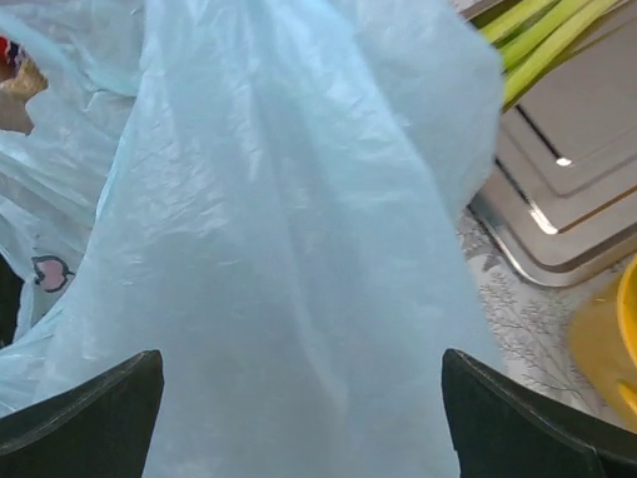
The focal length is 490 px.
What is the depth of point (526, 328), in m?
0.39
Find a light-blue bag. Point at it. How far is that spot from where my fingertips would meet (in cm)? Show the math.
Where the fingertips would meet: at (301, 362), depth ≈ 14.9 cm
Light-blue bag: at (307, 143), depth ≈ 17.6 cm
Ahead = object depth - fingertip depth = 17.6 - 14.9 = 2.7 cm
Right of the fingertips ≈ 0.2 cm
Down from the fingertips ≈ -7.5 cm
Distance = √(ahead² + right² + down²) = √(2.7² + 0.2² + (-7.5)²) = 8.0 cm
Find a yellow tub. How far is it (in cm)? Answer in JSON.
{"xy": [615, 343], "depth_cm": 27.9}
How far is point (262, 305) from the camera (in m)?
0.18
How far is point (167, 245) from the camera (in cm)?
16.6
